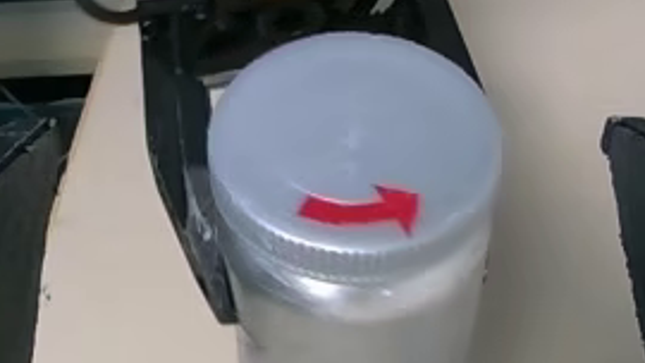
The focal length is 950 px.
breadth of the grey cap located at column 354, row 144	47 mm
